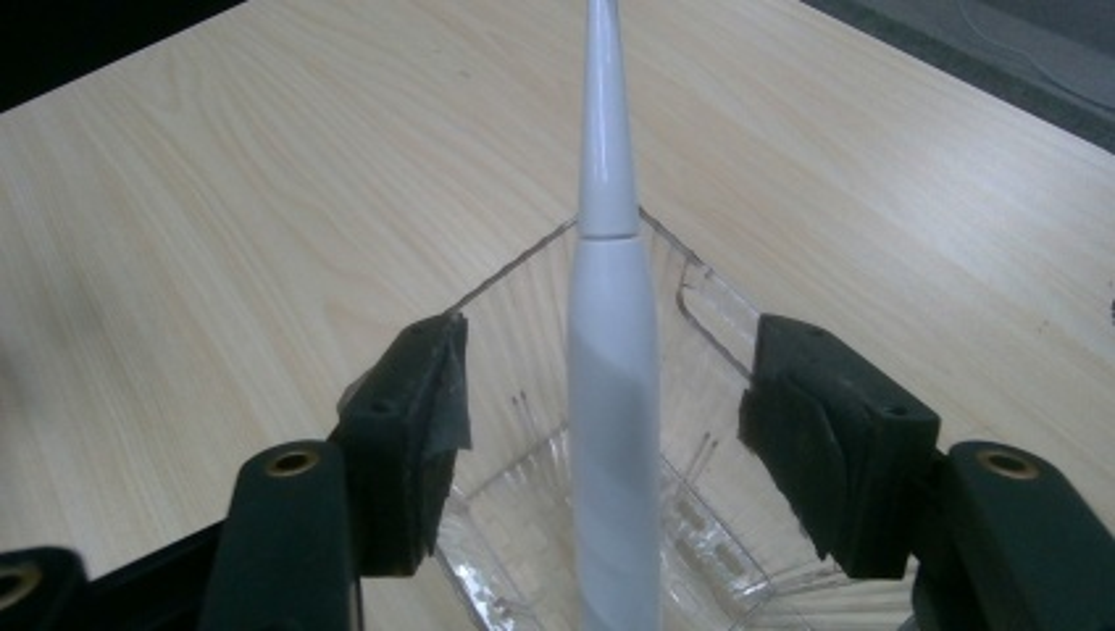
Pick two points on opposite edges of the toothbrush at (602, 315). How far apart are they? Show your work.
True span: about 2.1 cm
Opposite edges: (569, 315), (656, 315)
Span in the image = 656 - 569 = 87 px
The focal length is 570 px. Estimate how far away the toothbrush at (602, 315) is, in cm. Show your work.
Distance = focal length * true span / span in the image = 570 * 2.1 / 87 = 13.8 cm
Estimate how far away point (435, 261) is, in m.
0.286
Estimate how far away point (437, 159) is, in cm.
32.3
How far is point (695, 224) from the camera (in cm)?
28.7
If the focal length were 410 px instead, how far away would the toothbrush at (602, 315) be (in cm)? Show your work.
Distance = focal length * true span / span in the image = 410 * 2.1 / 87 = 9.9 cm
